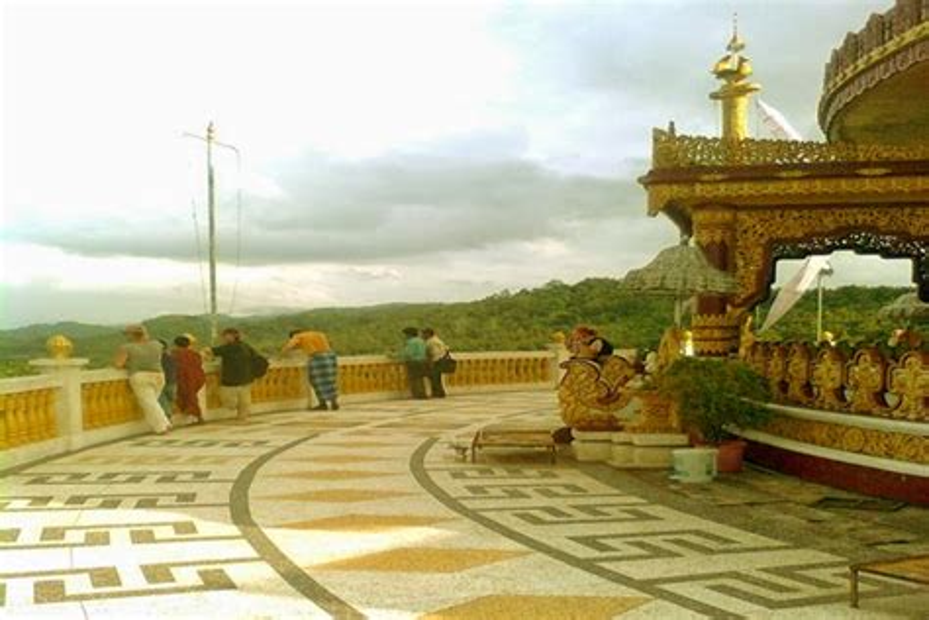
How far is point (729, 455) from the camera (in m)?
10.578
